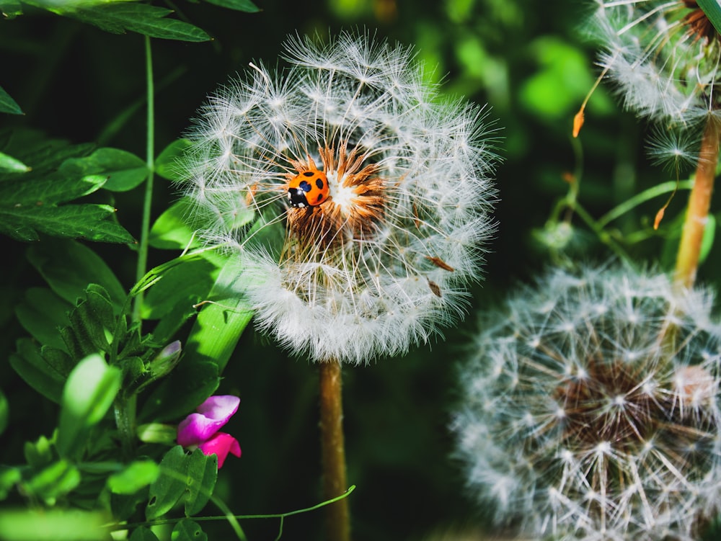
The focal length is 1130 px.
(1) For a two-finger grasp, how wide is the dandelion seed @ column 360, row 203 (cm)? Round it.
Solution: about 5 cm
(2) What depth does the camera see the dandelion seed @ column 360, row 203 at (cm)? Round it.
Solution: about 16 cm
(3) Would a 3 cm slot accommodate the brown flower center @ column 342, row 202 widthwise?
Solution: yes
